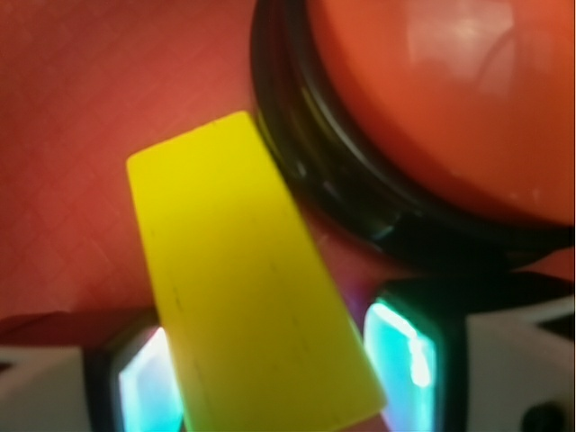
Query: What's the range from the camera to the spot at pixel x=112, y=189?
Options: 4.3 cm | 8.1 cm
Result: 8.1 cm
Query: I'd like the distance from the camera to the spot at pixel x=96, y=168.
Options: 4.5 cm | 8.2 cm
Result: 8.2 cm
